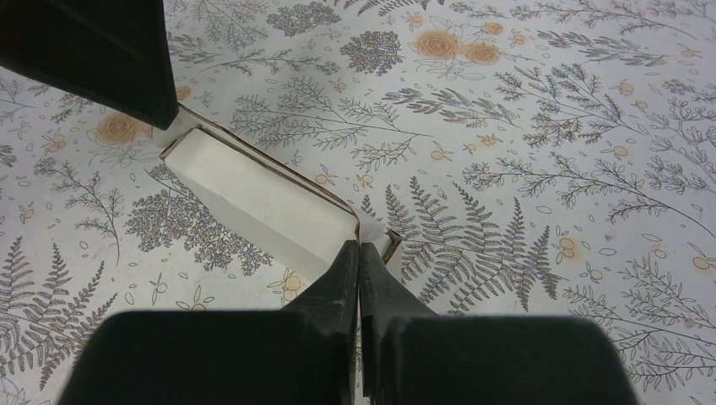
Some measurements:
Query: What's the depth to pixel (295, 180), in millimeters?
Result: 171 mm.
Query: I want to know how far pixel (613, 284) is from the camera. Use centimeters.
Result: 22.1 cm.
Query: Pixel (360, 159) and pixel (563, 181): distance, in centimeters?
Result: 14.7 cm.
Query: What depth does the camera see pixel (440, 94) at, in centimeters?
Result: 30.6 cm.
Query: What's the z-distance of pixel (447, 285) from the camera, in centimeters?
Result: 22.7 cm.
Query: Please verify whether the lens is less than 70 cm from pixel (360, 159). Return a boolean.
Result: True
